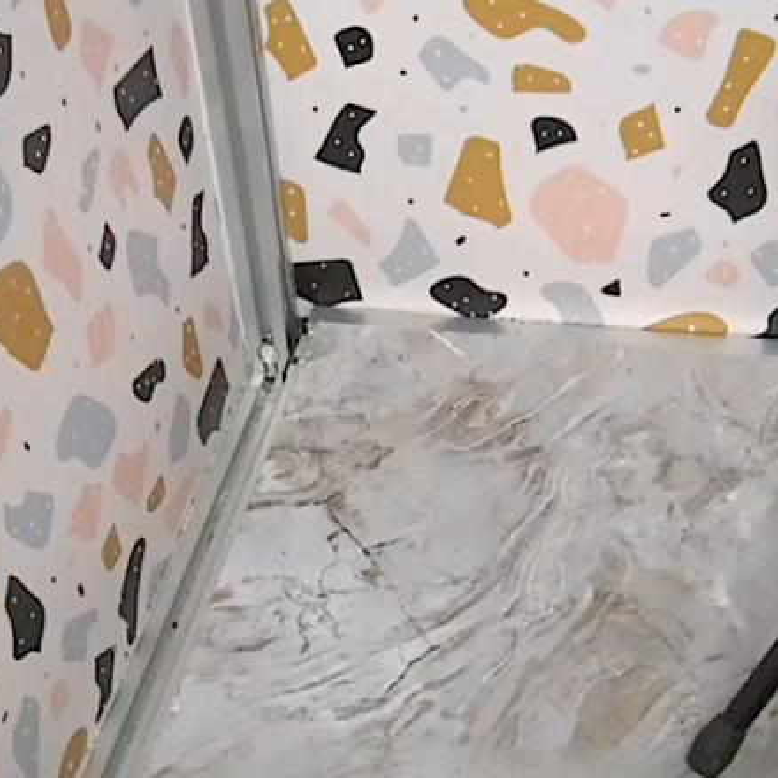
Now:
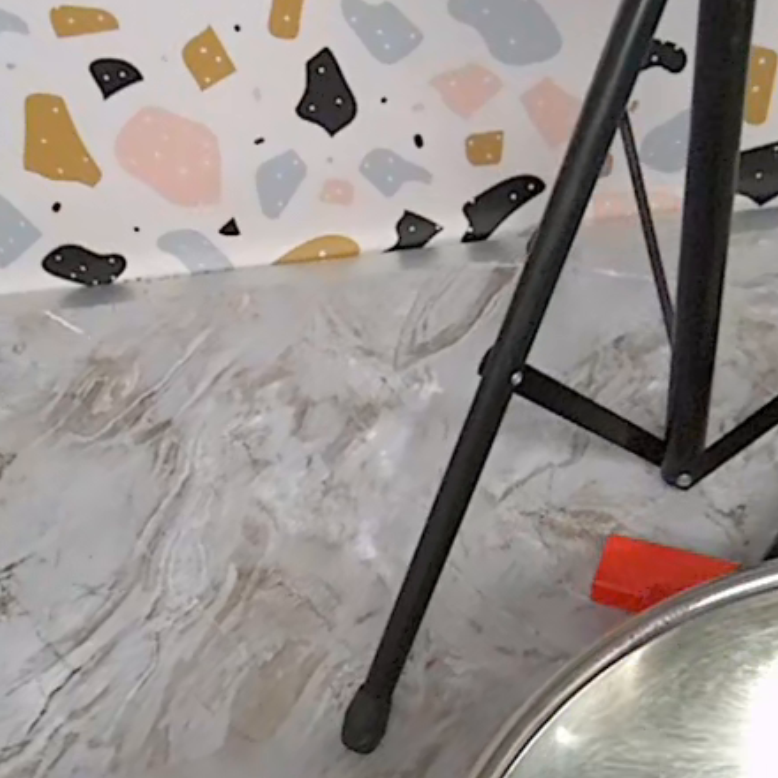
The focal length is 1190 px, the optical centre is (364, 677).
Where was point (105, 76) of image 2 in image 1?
[543, 133]
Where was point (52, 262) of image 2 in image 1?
[439, 289]
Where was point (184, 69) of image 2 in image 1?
[617, 139]
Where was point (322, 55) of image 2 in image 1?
[748, 148]
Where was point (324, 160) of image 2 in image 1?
[720, 242]
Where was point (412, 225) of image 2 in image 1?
out of view
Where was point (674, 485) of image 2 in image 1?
out of view
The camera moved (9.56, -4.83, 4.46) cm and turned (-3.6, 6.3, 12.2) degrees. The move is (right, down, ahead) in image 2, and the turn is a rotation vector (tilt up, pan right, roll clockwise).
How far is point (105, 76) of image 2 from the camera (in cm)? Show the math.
Match in image 1: (543, 133)
Lens distortion: small, but non-square pixels can throw off triangulation
Estimated depth ~ 62.0 cm
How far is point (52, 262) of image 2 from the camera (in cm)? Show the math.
Match in image 1: (439, 289)
Lens distortion: small, but non-square pixels can throw off triangulation
Estimated depth ~ 70.9 cm
